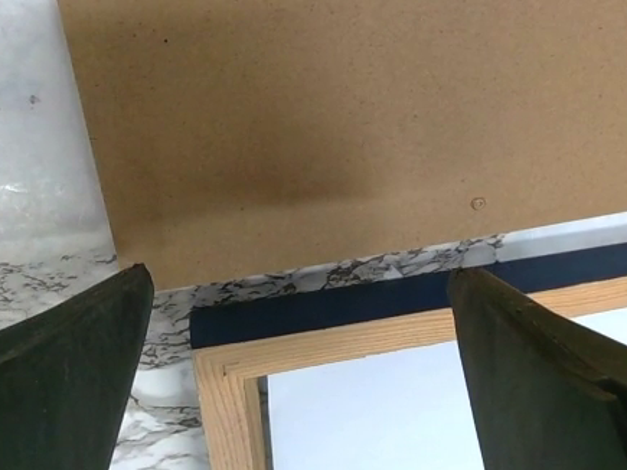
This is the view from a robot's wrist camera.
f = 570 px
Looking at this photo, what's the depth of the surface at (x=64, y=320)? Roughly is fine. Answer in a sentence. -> The surface at (x=64, y=320) sits about 105 millimetres away.
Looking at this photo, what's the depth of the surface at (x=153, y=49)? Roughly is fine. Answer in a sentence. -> The surface at (x=153, y=49) sits about 142 millimetres away.
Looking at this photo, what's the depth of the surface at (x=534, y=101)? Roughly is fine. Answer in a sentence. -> The surface at (x=534, y=101) sits about 175 millimetres away.
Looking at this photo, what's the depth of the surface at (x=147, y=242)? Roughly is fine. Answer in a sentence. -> The surface at (x=147, y=242) sits about 168 millimetres away.
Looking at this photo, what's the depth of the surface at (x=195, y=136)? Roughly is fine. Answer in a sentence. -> The surface at (x=195, y=136) sits about 155 millimetres away.
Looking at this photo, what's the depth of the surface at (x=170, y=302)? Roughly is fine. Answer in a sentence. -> The surface at (x=170, y=302) sits about 185 millimetres away.
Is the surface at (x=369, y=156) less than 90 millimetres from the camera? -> No
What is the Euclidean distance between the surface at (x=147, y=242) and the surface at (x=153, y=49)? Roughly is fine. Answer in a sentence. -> They're about 56 millimetres apart.
